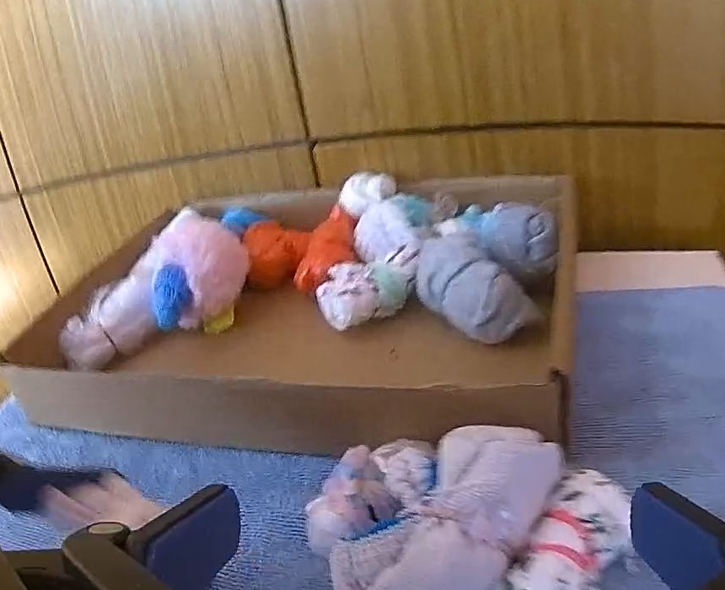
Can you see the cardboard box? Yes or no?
Yes
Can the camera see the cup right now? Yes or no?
No
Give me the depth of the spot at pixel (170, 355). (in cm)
About 36.2cm.
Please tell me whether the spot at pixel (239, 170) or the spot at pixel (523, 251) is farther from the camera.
I think the spot at pixel (239, 170).
